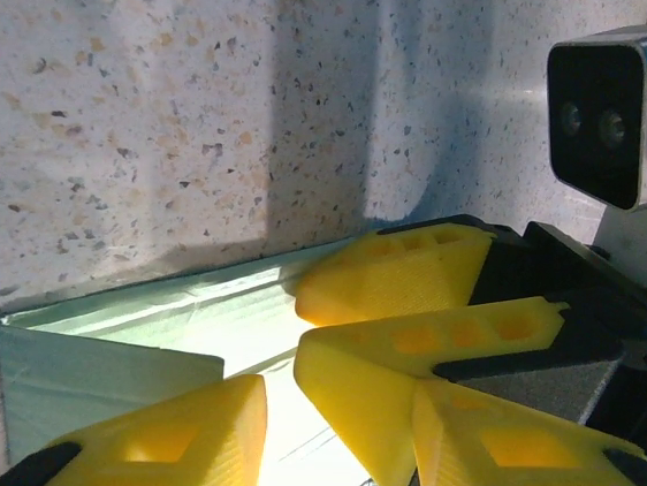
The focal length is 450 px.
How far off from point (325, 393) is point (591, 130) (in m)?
0.098

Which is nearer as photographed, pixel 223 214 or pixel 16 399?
pixel 16 399

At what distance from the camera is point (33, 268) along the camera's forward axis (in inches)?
3.51

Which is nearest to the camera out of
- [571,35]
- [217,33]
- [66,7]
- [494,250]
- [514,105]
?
[66,7]

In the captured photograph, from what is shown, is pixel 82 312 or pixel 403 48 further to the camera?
pixel 403 48

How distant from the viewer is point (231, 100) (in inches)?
4.32

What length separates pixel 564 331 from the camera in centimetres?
9.9

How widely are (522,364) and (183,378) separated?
6.9 cm

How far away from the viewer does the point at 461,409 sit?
74mm

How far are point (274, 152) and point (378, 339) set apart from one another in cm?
5.8

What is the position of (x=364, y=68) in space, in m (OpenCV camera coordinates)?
(0.013, -0.055, 0.140)

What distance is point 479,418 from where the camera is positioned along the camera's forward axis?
70 millimetres

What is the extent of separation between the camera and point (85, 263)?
0.096 meters

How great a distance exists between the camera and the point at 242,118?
4.45 inches

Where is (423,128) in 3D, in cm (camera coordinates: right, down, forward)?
(3.9, -4.5, 17.5)

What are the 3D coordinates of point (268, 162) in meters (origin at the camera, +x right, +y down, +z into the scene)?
(-0.015, -0.022, 0.124)

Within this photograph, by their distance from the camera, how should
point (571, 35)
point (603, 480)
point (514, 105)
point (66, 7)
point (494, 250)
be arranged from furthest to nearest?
point (571, 35)
point (514, 105)
point (494, 250)
point (66, 7)
point (603, 480)

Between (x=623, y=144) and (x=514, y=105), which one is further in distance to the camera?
(x=514, y=105)

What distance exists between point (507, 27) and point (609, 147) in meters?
0.116

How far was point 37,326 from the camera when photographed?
93mm

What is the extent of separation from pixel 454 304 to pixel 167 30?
0.374 feet

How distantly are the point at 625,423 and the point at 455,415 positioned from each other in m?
0.064

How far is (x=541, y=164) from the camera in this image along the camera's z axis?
0.952ft
